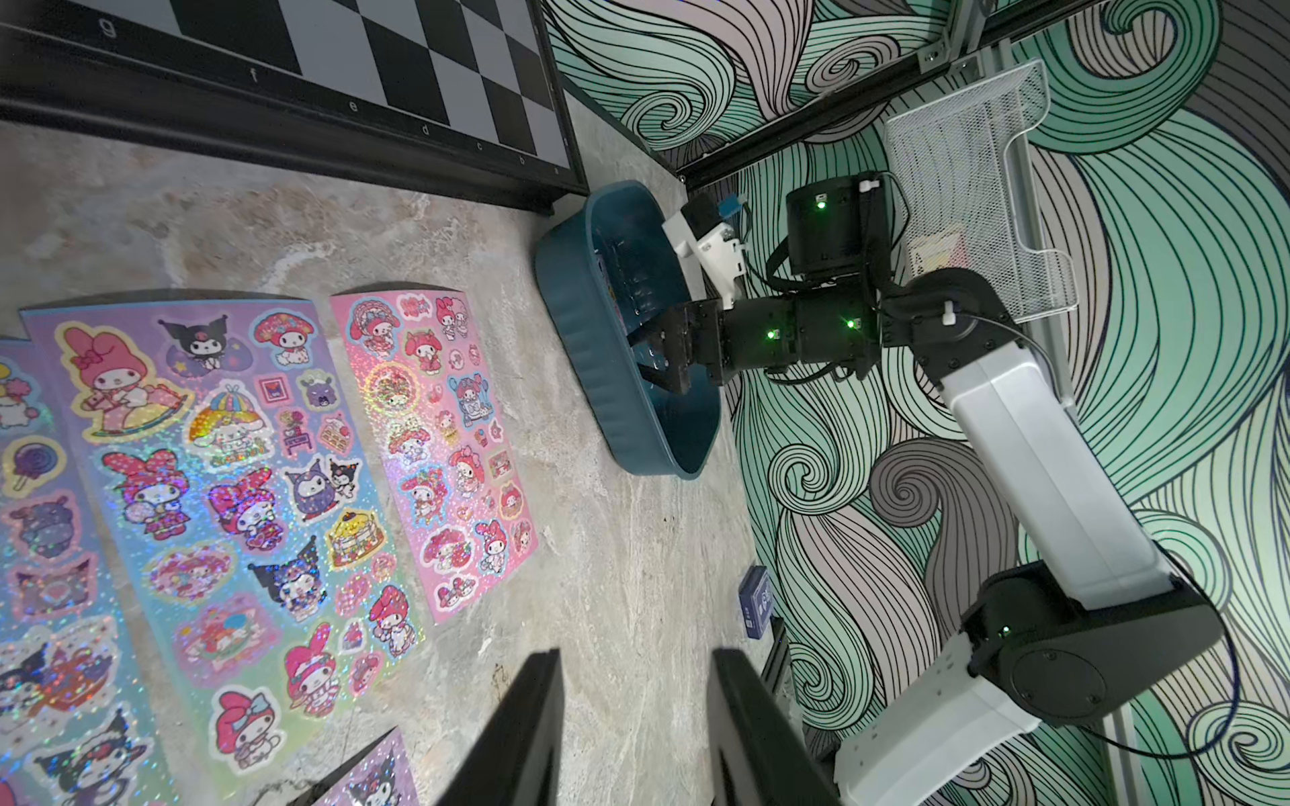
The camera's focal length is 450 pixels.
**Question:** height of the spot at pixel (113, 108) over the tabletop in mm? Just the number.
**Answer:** 18

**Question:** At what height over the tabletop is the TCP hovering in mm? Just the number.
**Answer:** 179

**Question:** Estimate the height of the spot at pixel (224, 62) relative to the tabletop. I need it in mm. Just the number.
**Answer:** 40

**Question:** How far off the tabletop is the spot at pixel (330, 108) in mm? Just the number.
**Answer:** 41

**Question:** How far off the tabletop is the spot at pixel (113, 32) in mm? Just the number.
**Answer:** 40

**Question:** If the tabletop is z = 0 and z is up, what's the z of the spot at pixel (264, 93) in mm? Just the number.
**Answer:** 41

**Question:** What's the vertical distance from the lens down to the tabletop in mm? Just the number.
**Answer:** 235

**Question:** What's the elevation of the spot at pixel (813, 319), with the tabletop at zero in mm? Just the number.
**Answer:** 189

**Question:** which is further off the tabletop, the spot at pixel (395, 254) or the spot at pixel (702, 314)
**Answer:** spot at pixel (702, 314)

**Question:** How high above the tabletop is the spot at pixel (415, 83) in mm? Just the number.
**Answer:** 41

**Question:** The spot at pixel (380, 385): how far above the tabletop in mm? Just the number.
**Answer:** 0

